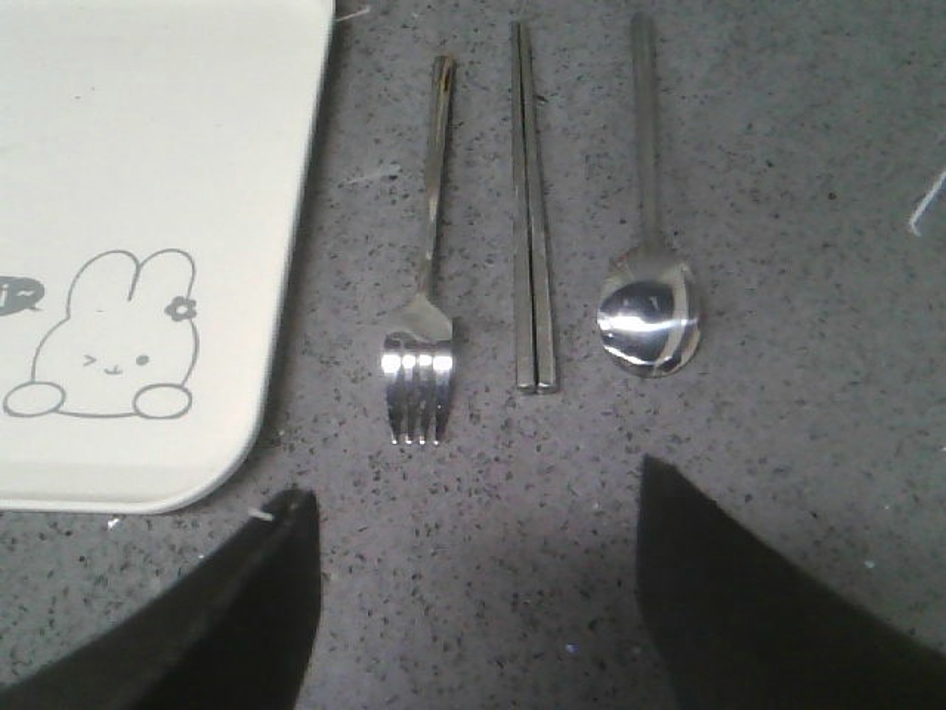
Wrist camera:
Query: If a cursor that belongs on the fork located at (419, 340) sat on the spoon located at (648, 309) instead, which way would it be off, left or right?
Result: right
Query: To give the spoon located at (648, 309) more sideways clearance from the fork located at (419, 340), which way should the spoon located at (648, 309) be slid in the image, left or right?
Result: right
